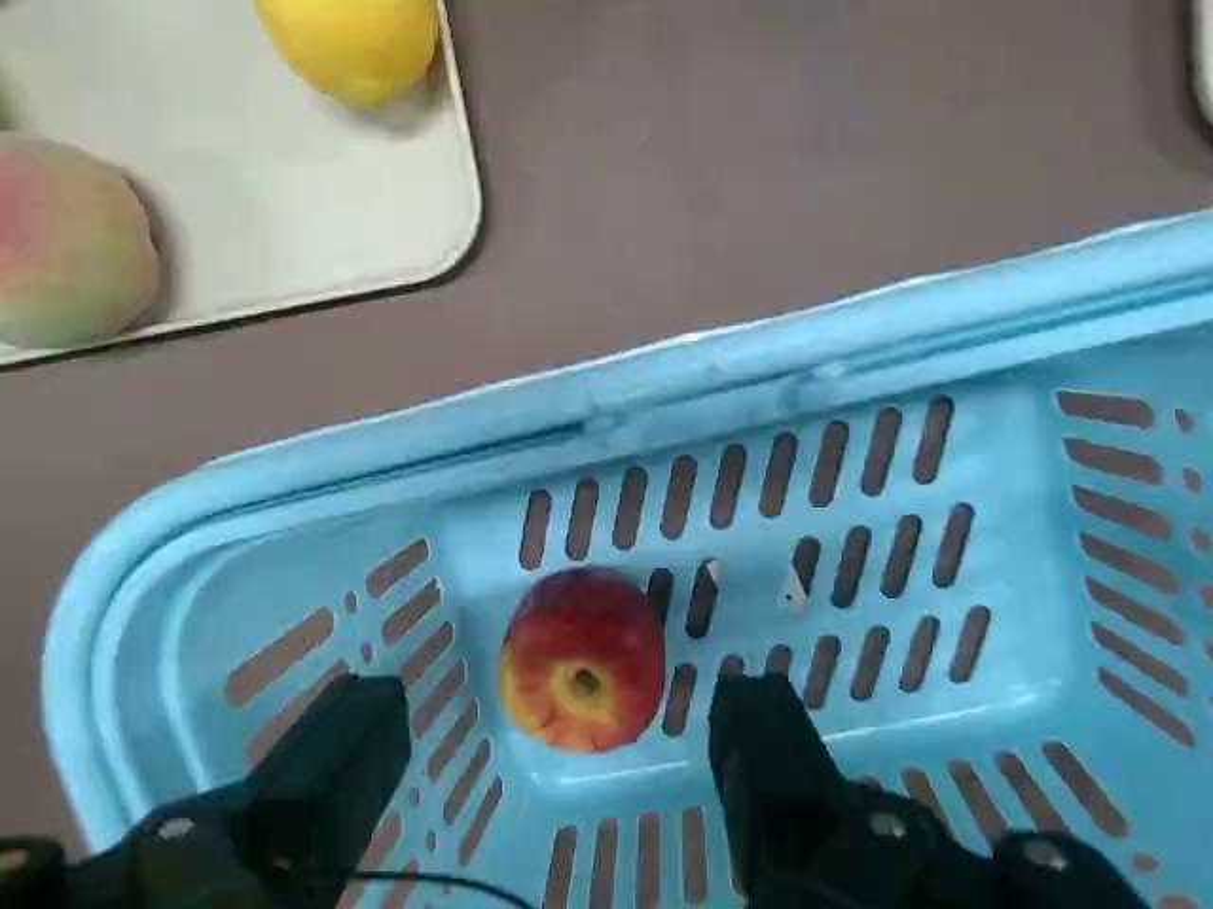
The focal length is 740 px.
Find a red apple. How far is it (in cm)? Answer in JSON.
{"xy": [580, 658], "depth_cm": 27.2}
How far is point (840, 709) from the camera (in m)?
0.332
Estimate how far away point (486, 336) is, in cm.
31.4
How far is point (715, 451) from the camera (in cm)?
31.3
